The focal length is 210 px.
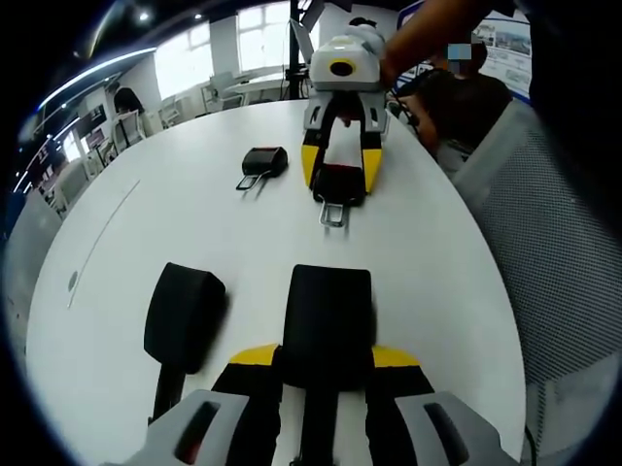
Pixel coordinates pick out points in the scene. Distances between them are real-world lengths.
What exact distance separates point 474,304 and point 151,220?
372mm

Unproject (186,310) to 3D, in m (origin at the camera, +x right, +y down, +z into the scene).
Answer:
(-0.087, 0.039, 0.108)

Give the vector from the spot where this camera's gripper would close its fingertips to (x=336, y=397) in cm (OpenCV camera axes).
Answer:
(0.6, 3.1, -1.5)

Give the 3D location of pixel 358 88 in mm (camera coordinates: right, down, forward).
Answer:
(43, -186, 182)

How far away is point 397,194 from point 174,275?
23.0cm

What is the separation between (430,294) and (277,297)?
0.117 metres

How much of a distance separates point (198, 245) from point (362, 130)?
21.4cm

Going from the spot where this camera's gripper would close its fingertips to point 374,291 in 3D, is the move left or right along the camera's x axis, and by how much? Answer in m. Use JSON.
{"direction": "right", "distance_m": 0.036}

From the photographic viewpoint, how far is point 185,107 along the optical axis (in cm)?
258.0

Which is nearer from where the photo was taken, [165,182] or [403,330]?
[403,330]

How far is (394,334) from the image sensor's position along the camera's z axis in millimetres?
127

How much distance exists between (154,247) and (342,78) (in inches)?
11.06

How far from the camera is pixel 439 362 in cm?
11.1

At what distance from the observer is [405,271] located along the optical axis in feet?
0.515

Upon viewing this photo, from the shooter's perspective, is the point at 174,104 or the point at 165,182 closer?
the point at 165,182

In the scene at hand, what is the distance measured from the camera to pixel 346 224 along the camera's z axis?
0.616 ft

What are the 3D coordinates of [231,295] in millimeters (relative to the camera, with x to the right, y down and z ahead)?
(-69, 36, 145)

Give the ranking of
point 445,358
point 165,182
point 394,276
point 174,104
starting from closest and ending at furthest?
point 445,358 → point 394,276 → point 165,182 → point 174,104

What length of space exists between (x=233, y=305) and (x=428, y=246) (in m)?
0.173

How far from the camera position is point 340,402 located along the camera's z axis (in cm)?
10.1

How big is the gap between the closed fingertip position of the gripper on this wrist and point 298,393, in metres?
0.037

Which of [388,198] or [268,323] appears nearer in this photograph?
[268,323]

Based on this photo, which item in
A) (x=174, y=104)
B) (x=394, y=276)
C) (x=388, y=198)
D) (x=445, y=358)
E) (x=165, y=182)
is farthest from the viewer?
(x=174, y=104)

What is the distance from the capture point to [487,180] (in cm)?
18.8

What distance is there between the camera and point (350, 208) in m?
0.201

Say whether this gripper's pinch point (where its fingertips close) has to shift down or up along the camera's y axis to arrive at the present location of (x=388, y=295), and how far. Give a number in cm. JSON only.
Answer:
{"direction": "up", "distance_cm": 2.4}

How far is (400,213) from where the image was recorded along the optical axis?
0.198m
